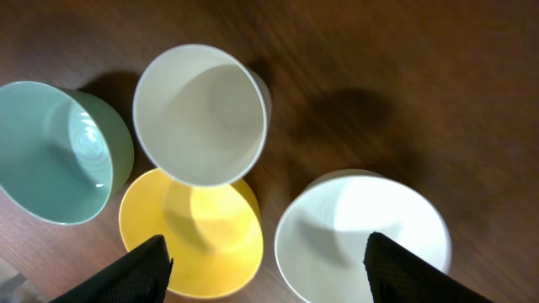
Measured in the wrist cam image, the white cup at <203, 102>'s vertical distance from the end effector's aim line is 1.2 cm up.
